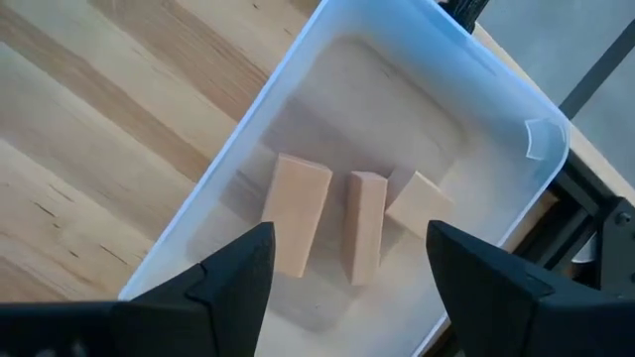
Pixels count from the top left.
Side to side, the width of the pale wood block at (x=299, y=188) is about 0.029 meters.
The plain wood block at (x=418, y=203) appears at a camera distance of 0.179 meters.
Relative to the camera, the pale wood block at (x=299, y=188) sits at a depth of 0.171 meters.
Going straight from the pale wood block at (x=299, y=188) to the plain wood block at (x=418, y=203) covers 0.066 meters.
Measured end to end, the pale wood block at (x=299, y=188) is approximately 0.062 meters.
